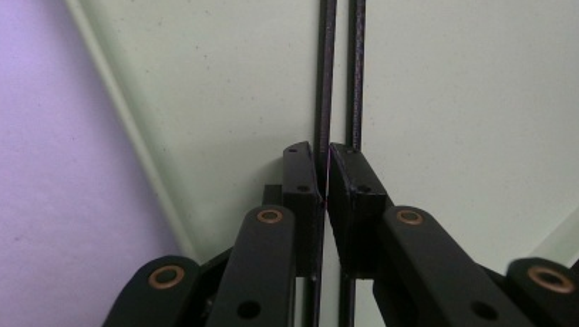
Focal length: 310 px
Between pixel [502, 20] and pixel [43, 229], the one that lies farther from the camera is pixel [502, 20].
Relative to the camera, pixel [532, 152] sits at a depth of 171 mm.
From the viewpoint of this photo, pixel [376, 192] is 74 mm away.
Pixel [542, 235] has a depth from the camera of 171 mm.
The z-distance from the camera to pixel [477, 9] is 157 mm.
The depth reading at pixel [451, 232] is 140 mm.
